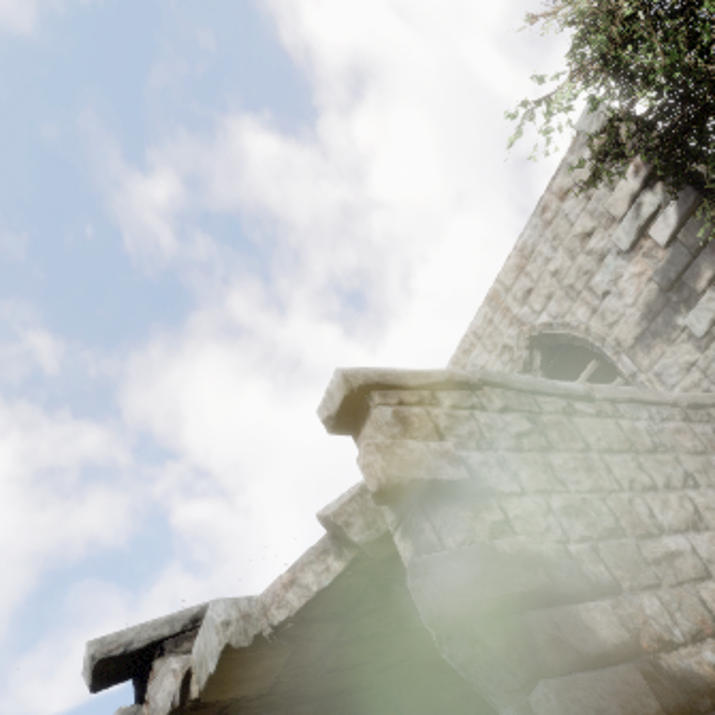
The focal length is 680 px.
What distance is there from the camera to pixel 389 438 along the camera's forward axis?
4.43 metres

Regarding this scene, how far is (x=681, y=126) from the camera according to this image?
25.1 feet

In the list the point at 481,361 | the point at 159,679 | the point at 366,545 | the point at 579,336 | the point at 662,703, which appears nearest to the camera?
the point at 662,703

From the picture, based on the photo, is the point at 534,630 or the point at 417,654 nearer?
the point at 534,630

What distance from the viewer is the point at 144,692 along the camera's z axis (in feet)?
19.4

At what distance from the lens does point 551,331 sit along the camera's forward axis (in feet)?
32.1

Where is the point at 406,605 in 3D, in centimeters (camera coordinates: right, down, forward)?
(40, 202, 535)

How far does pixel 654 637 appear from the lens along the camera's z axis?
3.81m

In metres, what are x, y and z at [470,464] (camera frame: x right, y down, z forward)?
(0.77, 0.72, 4.50)

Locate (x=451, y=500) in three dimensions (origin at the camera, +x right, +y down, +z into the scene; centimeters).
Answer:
(59, 89, 414)

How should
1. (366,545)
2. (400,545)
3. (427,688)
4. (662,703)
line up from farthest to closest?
(427,688)
(366,545)
(400,545)
(662,703)

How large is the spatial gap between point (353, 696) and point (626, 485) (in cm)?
338

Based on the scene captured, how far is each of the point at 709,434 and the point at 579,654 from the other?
12.2 feet

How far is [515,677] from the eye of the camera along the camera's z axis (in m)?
3.32

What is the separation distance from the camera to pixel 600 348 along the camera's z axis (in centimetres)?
900

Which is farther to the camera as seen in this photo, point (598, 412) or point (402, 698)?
point (402, 698)

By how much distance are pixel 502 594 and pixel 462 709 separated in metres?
3.84

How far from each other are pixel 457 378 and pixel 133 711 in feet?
13.1

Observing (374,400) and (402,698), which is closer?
(374,400)

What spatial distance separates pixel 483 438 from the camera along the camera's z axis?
4.79m

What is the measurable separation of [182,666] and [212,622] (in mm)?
777

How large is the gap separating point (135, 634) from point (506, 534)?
12.4ft

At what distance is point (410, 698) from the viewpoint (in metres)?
6.44
